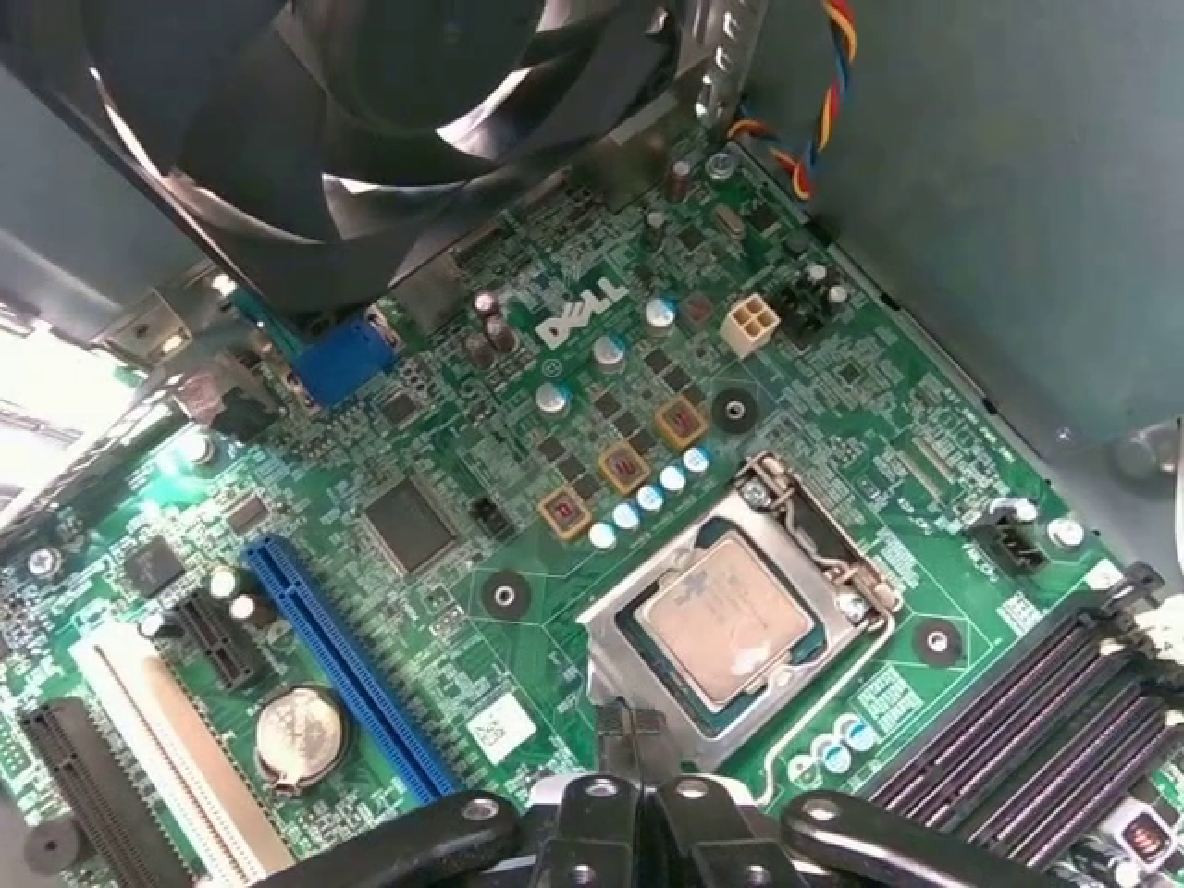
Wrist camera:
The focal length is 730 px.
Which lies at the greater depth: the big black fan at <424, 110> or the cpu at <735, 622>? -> cpu
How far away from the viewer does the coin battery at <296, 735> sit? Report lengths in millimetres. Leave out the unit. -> 162
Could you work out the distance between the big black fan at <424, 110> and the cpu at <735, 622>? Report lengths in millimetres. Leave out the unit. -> 122
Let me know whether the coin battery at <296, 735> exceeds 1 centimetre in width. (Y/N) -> Y
